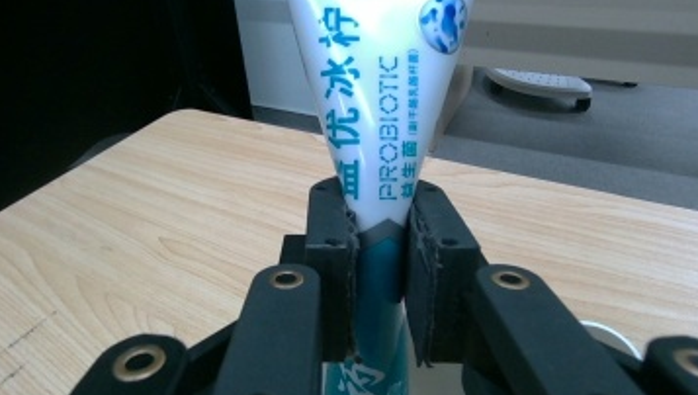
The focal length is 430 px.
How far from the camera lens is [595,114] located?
1661mm

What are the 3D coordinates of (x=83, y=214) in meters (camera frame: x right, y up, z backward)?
(-0.224, -0.014, -0.350)

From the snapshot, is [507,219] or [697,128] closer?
[507,219]

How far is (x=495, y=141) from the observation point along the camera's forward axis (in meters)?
1.547

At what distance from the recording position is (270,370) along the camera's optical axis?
5.2 centimetres

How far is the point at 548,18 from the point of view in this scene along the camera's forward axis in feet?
3.694

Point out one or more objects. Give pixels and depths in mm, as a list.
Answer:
- toothpaste tube (380, 98): 81 mm

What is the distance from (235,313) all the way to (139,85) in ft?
4.651

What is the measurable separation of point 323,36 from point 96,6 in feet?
4.823

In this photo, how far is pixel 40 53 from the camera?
1.159 m

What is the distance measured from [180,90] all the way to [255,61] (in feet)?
1.174

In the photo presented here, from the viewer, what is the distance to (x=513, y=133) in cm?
157.9

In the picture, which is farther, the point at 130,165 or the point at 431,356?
the point at 130,165

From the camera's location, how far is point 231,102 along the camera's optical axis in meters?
1.621

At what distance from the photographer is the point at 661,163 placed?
4.548 ft

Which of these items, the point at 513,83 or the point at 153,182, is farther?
the point at 513,83

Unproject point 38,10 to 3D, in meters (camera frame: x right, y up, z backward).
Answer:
(-0.851, 0.511, -1.113)

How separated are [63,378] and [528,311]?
263 mm
